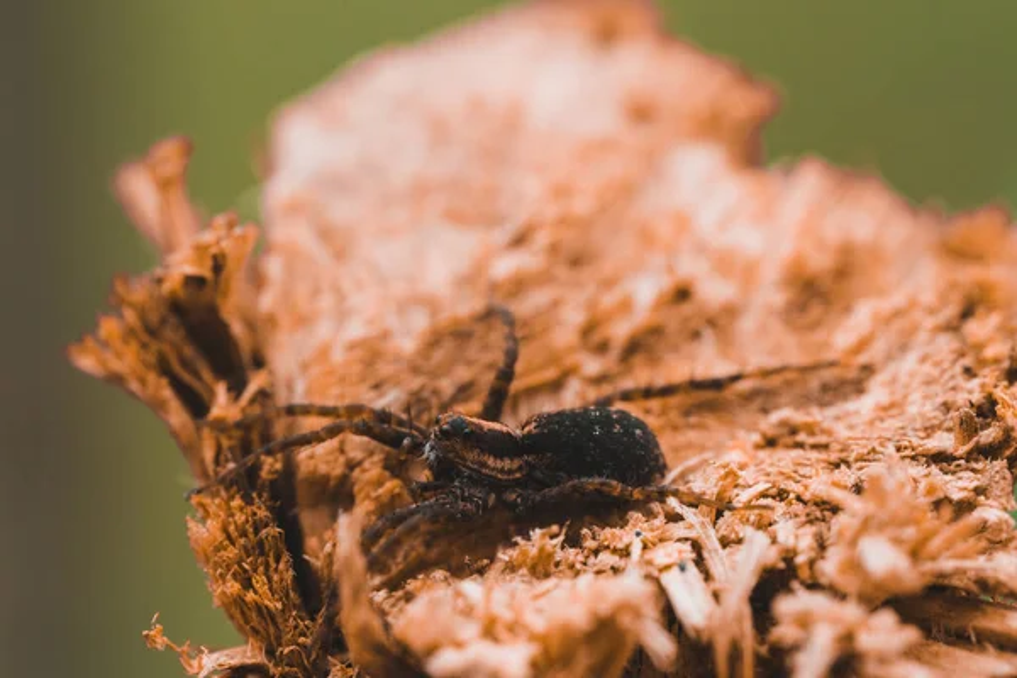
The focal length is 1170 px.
Input: How long is it, the spider?
Output: 2.1 cm.
